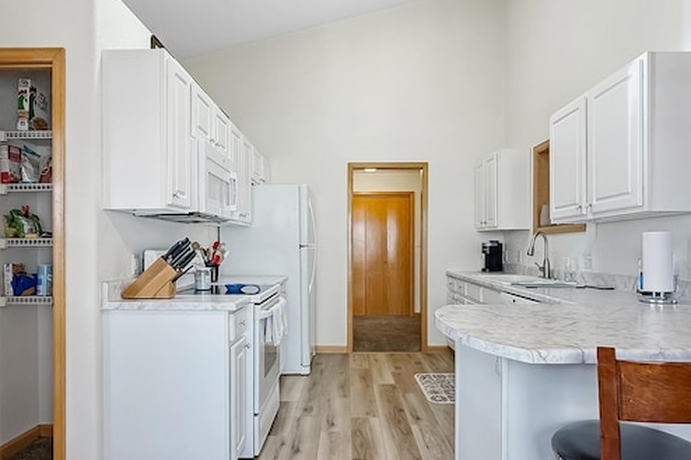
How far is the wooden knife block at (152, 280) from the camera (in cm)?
237.9
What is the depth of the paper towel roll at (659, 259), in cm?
218.9
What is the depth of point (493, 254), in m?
5.125
